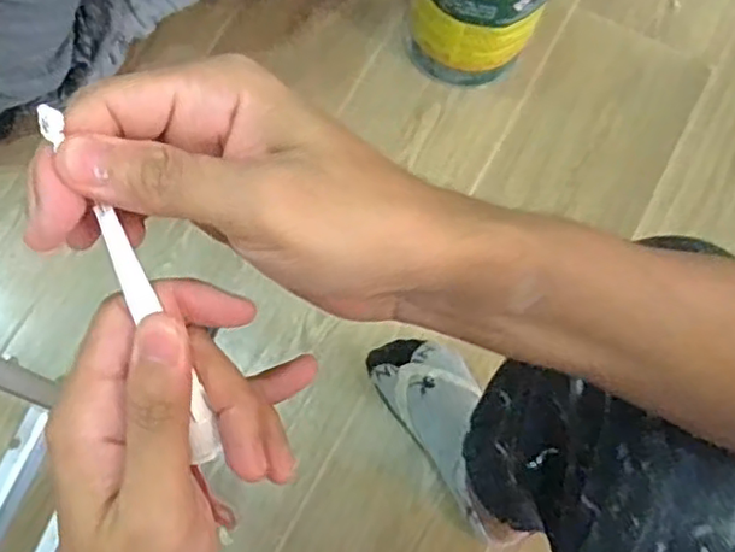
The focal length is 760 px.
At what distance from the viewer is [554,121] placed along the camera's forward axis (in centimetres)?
101.8

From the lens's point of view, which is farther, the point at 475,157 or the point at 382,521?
the point at 475,157

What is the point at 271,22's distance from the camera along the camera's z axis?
105.5cm

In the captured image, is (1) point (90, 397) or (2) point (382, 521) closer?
(1) point (90, 397)

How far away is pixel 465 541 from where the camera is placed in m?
0.851

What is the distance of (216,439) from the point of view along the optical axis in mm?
265

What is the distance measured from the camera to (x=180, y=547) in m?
0.233

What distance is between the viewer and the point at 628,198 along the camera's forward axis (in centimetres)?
100.2

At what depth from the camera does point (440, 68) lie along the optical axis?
1013 millimetres

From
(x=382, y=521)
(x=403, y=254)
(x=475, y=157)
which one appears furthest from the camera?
(x=475, y=157)

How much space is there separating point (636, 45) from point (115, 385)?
1002 millimetres

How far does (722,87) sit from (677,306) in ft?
2.803

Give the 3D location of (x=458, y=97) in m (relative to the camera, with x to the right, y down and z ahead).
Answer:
(0.115, -0.235, 1.013)

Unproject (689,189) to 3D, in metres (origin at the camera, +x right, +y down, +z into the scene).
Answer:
(0.402, -0.109, 1.006)

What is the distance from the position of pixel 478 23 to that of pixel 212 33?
0.369 m

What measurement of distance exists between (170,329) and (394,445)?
2.188ft

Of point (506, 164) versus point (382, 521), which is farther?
point (506, 164)

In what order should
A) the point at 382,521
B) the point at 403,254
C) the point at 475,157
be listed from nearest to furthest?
1. the point at 403,254
2. the point at 382,521
3. the point at 475,157

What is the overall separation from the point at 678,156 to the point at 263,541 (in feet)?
2.286

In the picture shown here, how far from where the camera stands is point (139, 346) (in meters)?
0.244

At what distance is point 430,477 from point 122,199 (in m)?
0.708

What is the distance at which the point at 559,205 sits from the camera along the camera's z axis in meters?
0.994

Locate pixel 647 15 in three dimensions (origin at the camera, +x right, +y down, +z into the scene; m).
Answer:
(0.380, -0.359, 1.088)
